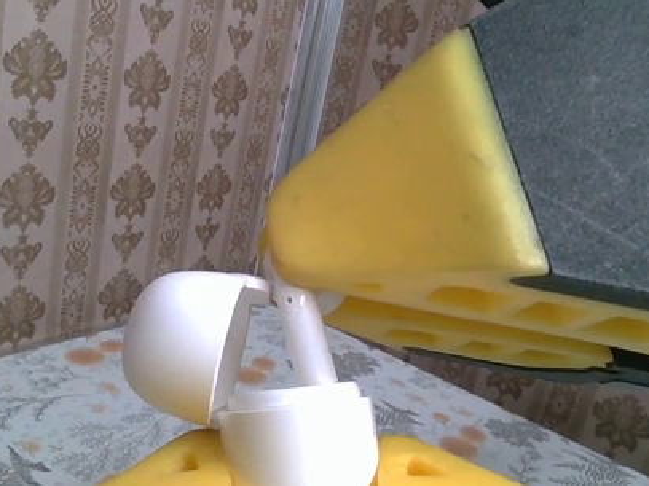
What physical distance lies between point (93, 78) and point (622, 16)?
66.2cm

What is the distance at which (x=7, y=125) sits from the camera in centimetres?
59.9

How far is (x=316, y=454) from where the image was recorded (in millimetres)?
73

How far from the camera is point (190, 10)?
2.422 ft

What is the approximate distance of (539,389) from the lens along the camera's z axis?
799 millimetres

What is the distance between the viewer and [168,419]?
586 millimetres

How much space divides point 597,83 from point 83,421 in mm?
567

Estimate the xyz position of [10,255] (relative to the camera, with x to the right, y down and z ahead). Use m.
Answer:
(-0.334, 0.014, 0.644)

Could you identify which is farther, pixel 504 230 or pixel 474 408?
pixel 474 408

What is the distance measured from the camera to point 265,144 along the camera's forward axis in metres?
0.929

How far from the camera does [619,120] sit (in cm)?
8.0

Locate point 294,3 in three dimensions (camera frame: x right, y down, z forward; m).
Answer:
(-0.044, -0.341, 0.882)

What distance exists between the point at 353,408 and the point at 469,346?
0.150ft

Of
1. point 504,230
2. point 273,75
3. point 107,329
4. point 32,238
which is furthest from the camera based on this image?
point 273,75

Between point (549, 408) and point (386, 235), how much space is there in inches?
31.18

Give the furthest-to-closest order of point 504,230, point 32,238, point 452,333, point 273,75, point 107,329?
point 273,75, point 107,329, point 32,238, point 452,333, point 504,230

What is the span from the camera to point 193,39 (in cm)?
75.6

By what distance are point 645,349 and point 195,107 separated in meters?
0.757

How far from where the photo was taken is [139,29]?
0.688m

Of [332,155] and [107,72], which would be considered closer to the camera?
[332,155]

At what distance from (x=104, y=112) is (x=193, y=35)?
6.11 inches

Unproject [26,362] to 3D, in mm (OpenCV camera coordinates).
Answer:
(-309, 124, 627)

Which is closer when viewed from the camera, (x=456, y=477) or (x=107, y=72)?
(x=456, y=477)
